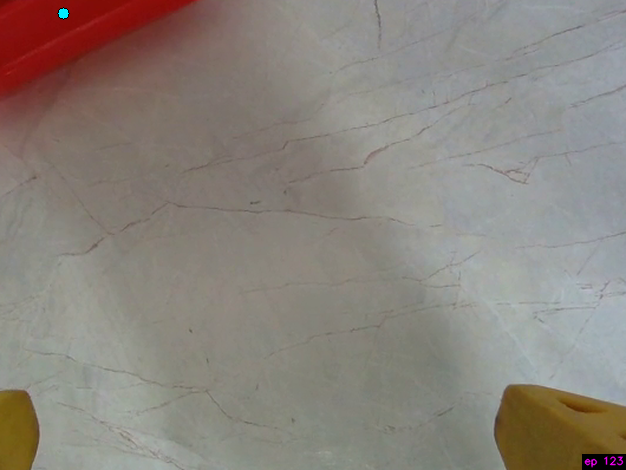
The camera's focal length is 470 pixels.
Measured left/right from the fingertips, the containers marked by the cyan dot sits 8.1 centimeters to the left.
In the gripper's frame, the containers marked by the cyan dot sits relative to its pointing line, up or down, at 7.2 centimeters up.
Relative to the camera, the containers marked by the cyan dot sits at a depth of 18.7 centimeters.
